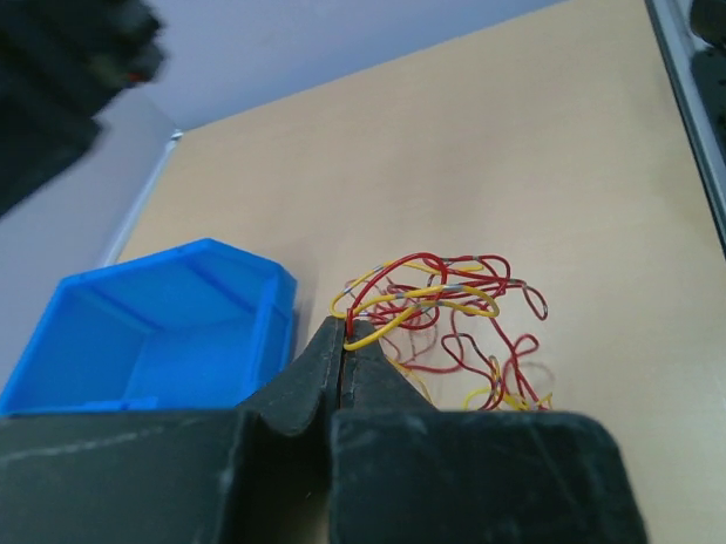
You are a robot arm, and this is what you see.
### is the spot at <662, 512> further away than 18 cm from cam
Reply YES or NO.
YES

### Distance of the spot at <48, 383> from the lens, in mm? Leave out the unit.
429

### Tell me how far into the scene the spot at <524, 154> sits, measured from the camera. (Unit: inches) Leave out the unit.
17

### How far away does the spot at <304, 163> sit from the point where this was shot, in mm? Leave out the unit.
589

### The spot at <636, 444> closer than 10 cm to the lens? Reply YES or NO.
NO

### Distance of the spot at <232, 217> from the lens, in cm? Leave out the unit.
60

